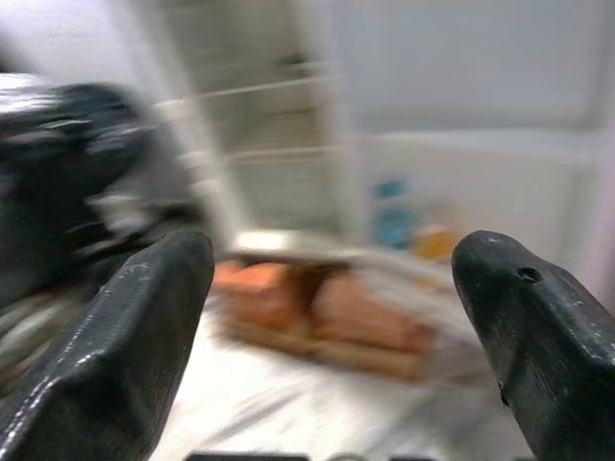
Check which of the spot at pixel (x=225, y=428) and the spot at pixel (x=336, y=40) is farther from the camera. spot at pixel (x=225, y=428)
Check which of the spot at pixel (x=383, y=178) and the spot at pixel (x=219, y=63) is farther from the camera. spot at pixel (x=219, y=63)
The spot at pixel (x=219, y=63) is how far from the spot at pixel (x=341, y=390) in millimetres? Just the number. 803
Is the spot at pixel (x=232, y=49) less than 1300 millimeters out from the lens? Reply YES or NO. YES
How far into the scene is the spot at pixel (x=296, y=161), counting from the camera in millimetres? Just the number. 871
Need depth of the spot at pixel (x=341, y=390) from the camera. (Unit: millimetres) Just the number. 885
